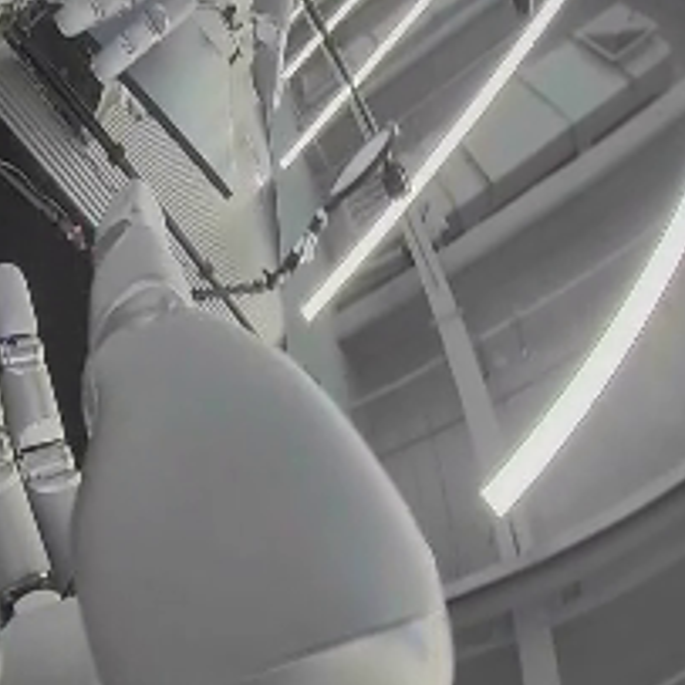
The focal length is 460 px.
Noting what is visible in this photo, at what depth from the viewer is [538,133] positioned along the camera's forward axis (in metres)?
3.671

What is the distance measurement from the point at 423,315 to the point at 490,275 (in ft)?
1.890

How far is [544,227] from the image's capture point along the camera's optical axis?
340.9 centimetres

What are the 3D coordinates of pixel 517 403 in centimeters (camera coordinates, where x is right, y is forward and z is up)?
(123.4, 321.2, -32.7)

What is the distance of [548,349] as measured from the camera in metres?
3.217

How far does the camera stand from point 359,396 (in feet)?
12.046

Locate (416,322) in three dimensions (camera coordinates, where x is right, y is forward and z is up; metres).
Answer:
(0.587, 3.706, 0.122)

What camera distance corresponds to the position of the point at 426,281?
10.575ft

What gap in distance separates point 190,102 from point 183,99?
0.020 meters

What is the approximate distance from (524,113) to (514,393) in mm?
1880

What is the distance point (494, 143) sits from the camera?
389.9cm

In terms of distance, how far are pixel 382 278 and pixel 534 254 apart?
131.4 centimetres

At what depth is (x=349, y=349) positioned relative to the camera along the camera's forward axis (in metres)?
3.914

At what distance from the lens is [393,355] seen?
12.091 feet

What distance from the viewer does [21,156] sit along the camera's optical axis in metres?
0.763

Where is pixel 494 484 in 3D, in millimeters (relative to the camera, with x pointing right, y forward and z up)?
(542, 1594, -379)
